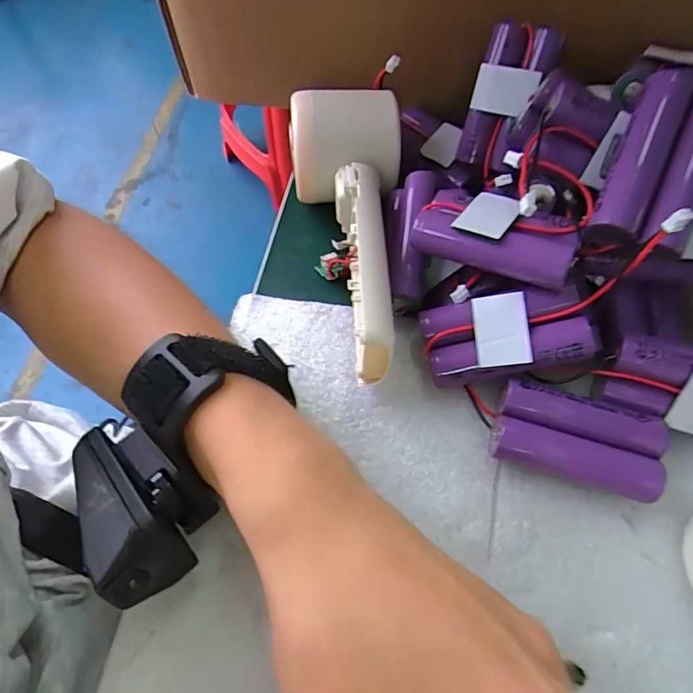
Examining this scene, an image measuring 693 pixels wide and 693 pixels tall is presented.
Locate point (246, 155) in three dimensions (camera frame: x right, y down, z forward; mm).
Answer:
(-241, -462, 1166)

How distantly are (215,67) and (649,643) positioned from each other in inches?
14.48

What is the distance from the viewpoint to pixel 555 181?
224 mm

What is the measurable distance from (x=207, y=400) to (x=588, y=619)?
164 mm

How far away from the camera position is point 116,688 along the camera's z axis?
0.175m

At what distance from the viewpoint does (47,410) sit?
0.390 meters

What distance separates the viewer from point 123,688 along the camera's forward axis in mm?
175

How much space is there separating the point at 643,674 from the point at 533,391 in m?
0.108

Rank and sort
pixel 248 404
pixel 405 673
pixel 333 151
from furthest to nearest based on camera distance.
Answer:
pixel 333 151 → pixel 248 404 → pixel 405 673

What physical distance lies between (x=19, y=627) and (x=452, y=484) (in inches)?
7.65

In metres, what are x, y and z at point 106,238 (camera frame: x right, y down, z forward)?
(-0.120, -0.054, 0.243)

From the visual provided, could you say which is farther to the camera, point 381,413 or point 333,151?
point 333,151

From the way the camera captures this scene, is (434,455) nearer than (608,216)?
No

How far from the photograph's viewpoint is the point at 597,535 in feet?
0.643

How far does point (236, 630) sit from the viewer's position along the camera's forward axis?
181 mm

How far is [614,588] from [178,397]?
7.05 inches

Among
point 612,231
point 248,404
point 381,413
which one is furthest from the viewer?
point 381,413

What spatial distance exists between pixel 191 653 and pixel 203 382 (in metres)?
0.104

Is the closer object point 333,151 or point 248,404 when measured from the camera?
point 248,404

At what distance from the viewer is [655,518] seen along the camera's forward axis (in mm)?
197

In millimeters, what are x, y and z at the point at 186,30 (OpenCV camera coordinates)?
(-94, -185, 283)

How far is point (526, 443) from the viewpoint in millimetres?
199

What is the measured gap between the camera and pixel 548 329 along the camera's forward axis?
0.202 meters
